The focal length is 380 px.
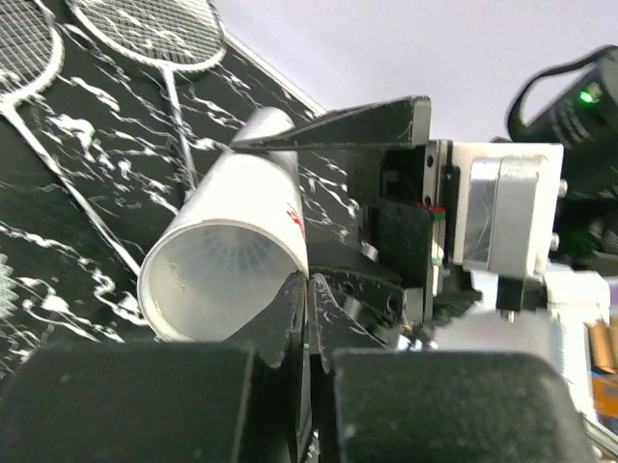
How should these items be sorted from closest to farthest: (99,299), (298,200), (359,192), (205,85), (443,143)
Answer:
(443,143) < (298,200) < (359,192) < (99,299) < (205,85)

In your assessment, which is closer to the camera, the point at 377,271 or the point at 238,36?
the point at 377,271

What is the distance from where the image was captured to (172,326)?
0.16m

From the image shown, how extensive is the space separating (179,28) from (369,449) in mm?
600

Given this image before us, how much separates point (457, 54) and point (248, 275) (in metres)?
0.52

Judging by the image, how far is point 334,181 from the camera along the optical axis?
1.886 ft

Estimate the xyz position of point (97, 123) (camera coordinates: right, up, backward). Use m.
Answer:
(-0.235, 0.122, -0.410)

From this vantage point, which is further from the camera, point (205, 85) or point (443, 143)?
point (205, 85)

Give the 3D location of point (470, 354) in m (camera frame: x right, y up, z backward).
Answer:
(0.015, -0.011, -0.034)

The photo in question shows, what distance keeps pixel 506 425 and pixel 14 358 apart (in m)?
0.39

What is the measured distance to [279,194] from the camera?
18.2cm

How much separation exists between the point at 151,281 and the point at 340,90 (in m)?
0.58

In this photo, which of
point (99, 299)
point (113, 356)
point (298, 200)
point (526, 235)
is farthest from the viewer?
point (99, 299)

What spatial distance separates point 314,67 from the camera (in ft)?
2.07

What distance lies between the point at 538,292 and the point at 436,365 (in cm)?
12.7

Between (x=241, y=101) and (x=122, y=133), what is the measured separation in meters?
0.17

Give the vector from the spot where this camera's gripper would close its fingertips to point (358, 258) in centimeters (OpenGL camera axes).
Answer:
(3.2, 0.4, -8.4)

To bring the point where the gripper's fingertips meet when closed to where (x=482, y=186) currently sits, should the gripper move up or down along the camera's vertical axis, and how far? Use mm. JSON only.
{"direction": "up", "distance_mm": 36}

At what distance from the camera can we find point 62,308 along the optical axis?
33.7cm

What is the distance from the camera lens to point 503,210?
0.424ft

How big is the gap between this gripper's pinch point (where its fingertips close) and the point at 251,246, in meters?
0.04

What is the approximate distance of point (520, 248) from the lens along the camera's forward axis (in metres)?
0.13

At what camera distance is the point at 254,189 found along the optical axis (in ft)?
0.56

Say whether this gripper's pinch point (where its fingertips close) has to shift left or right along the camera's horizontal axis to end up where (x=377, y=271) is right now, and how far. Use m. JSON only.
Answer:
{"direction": "right", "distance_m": 0.039}

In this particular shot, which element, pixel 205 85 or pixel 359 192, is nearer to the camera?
pixel 359 192

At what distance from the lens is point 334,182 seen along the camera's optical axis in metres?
0.57

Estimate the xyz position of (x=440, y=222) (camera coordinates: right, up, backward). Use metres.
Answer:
(0.064, 0.006, -0.185)
